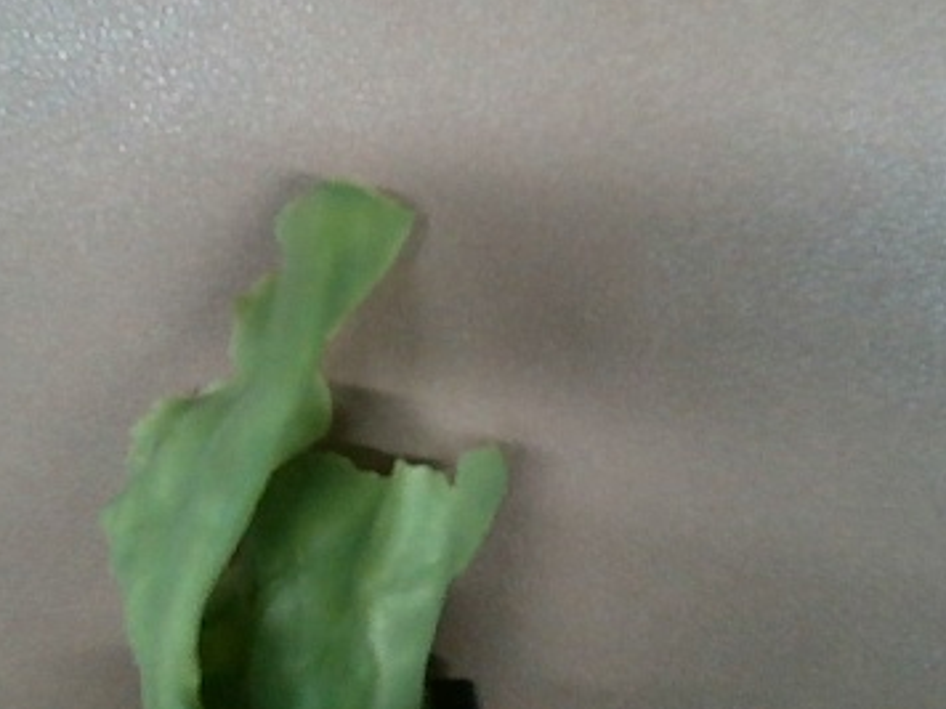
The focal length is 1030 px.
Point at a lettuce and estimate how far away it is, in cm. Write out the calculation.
Location: (285, 572)
Edge pixels: (112, 564), (436, 620)
Size in pixels = sqrt((436 - 112)^2 + (620 - 564)^2) = 329 px
Actual size ≈ 4.3 cm
Depth = focal length * actual size / size in pixels = 1030 * 4.3 / 329 = 13.5 cm
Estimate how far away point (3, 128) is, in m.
0.14
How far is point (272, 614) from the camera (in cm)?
13.0
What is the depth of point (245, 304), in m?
0.14
